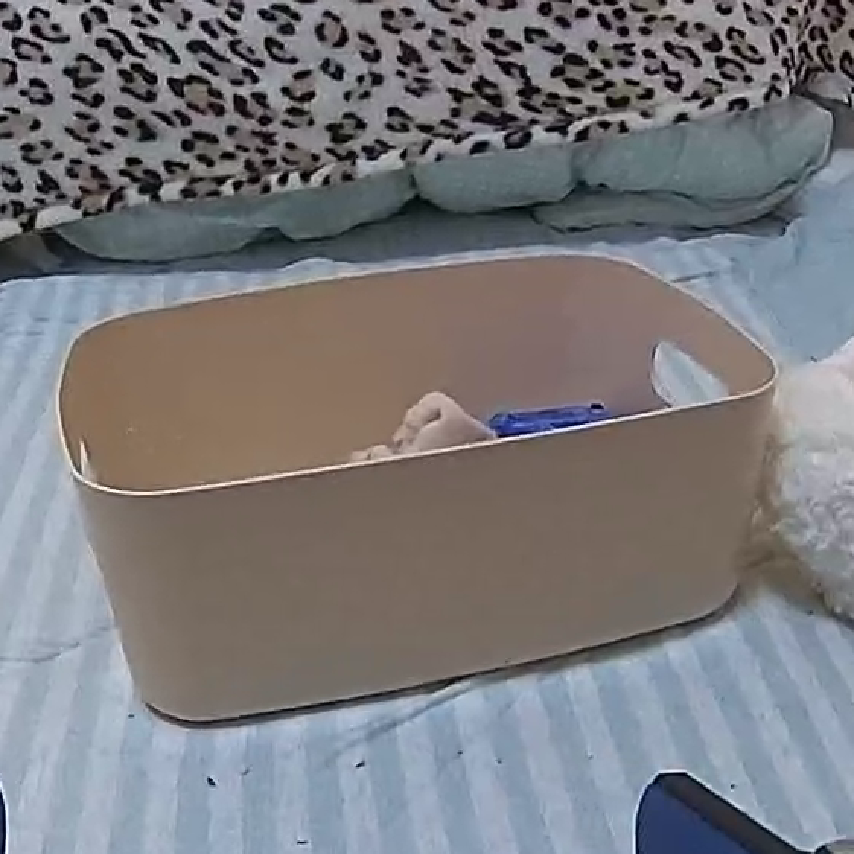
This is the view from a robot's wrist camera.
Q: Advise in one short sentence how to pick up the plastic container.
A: Grip it by the cut-out handles at its two ends and lift it level so the contents don't shift.
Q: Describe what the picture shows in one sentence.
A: A beige bin holding a blue item and a pale, skin-toned item sits on a blue-and-white striped cloth, with a leopard-print fabric behind it and something white and fluffy to the right.
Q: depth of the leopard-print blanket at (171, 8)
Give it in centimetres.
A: 81.8
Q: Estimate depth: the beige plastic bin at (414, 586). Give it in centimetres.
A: 43.8
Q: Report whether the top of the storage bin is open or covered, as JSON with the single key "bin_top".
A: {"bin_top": "open"}
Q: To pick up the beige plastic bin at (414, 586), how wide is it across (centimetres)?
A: 27.8
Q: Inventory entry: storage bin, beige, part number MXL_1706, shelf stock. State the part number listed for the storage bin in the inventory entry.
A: The part number listed is MXL_1706.
